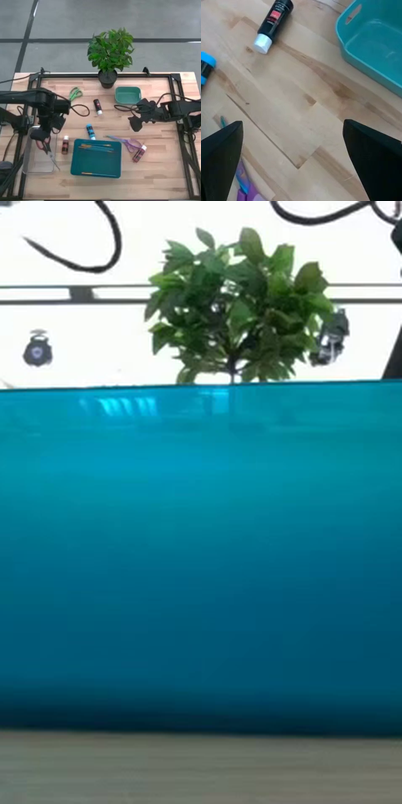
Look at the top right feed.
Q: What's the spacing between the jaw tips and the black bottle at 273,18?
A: approx. 24.0 centimeters
